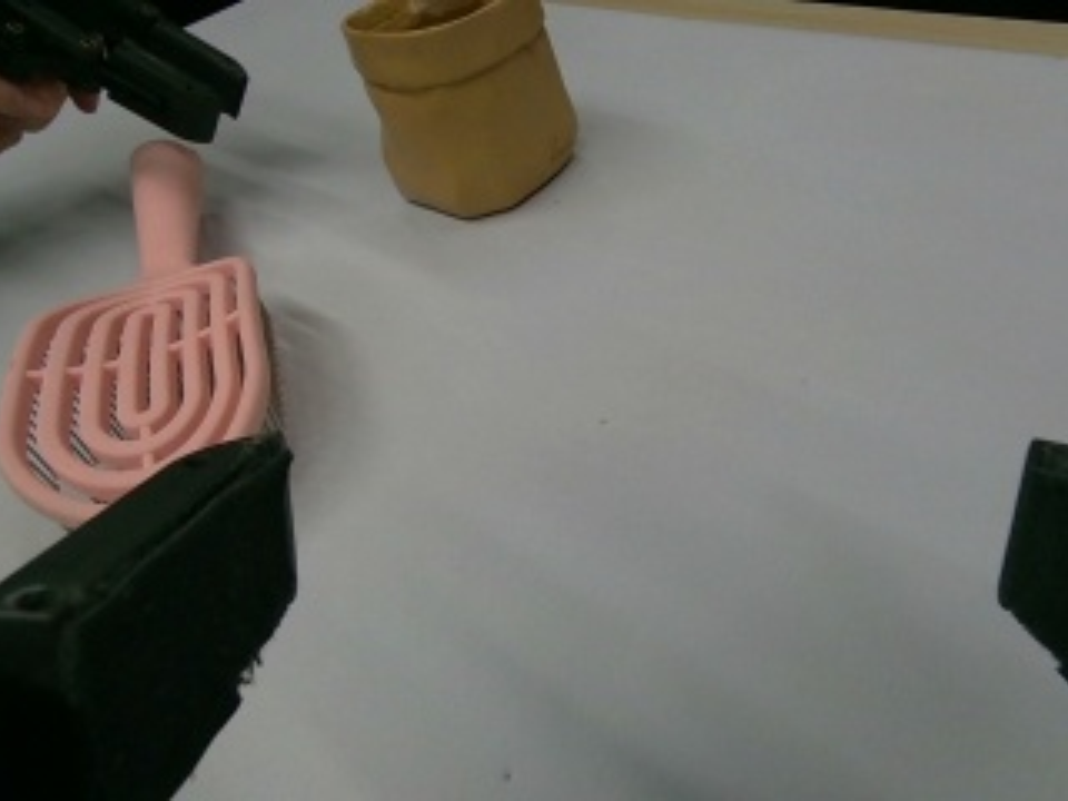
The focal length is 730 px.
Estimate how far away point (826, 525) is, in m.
0.181
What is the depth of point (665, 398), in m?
0.219
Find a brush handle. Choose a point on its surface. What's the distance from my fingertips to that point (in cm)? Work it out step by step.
Where the fingertips would meet: pixel (630, 442), depth: about 11.2 cm
Brush handle: pixel (168, 168), depth: about 31.1 cm
Ahead = object depth - fingertip depth = 31.1 - 11.2 = 19.9 cm
Right of the fingertips: about -18.3 cm
Down from the fingertips: about -10.6 cm
Straight-line distance = sqrt(ahead^2 + right^2 + down^2) = sqrt(19.9^2 + (-18.3)^2 + (-10.6)^2) = 29.0 cm
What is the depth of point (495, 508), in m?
0.201
